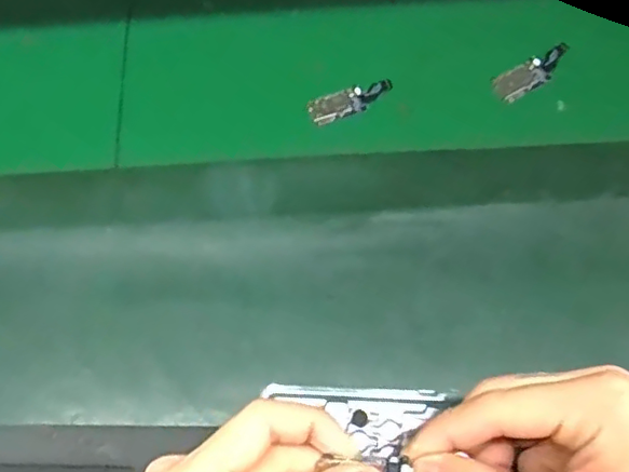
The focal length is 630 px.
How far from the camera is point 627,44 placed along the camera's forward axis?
454 mm

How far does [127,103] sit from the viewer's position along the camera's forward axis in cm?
44.1

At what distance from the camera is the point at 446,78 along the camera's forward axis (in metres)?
0.444

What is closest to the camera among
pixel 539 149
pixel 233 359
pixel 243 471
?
pixel 243 471

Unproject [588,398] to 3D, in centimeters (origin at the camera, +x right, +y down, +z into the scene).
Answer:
(10.1, 6.0, 23.9)

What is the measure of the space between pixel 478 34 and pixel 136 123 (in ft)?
0.821

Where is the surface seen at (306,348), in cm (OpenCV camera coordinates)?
(-0.4, 6.4, 36.3)

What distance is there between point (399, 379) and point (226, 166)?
17.3cm

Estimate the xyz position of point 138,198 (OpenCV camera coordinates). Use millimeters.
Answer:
(-113, -24, 402)

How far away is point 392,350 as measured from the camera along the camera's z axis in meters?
0.362

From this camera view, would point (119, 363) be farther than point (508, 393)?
Yes

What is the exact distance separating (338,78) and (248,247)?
0.143m

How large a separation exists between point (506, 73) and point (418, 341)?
0.203 meters

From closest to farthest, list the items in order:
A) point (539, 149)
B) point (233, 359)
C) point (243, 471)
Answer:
point (243, 471) → point (233, 359) → point (539, 149)

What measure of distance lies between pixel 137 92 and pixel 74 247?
122 mm

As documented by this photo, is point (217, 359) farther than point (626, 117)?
No

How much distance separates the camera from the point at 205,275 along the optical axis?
38.3 centimetres

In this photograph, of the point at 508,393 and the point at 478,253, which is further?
the point at 478,253

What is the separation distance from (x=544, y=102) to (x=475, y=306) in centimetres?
15.6

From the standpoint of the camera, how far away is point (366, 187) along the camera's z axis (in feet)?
1.342

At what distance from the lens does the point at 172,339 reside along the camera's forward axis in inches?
14.67

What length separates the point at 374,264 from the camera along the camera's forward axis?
38.3 cm

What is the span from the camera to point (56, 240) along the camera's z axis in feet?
1.305
